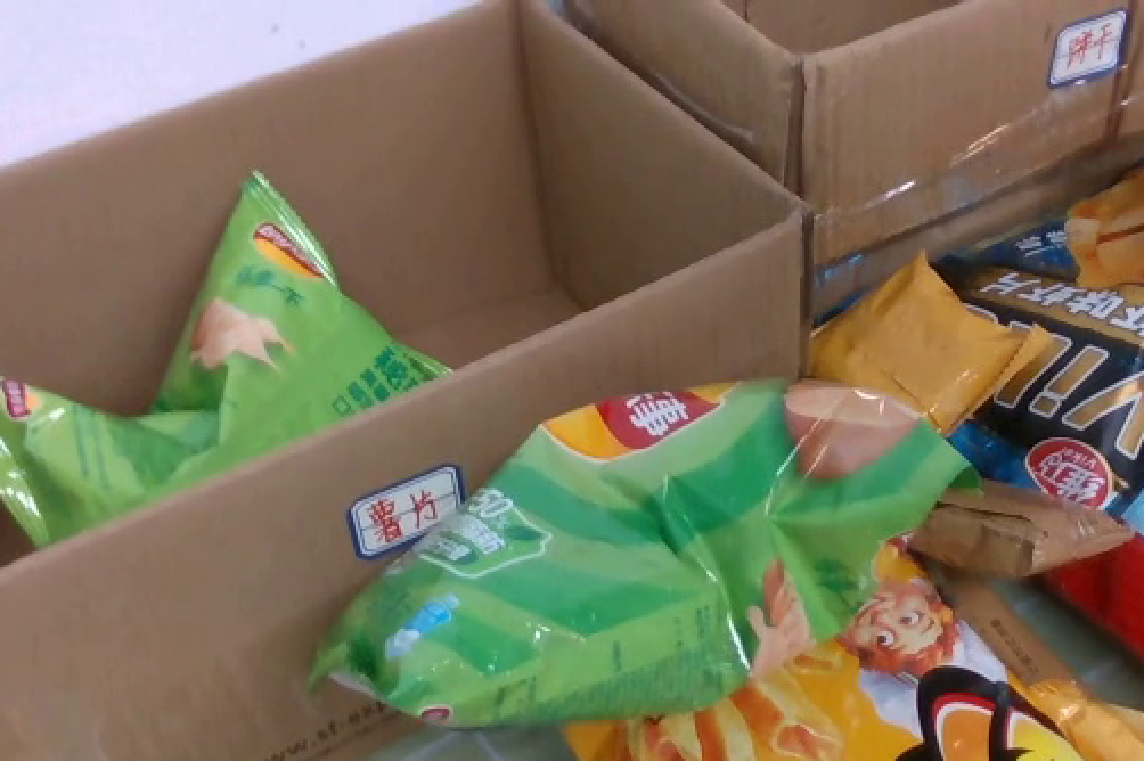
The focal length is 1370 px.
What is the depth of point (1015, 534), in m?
0.44
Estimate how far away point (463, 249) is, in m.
0.65
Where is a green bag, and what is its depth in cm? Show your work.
Position in the image: (668, 545)
Edge pixels: (621, 400), (660, 712)
Apparent span = sqrt((660 - 621)^2 + (712 - 400)^2) = 314 px
Physical span ≈ 9.3 cm
Depth = focal length * physical span / apparent span = 1370 * 9.3 / 314 = 40.6 cm
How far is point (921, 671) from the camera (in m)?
0.42
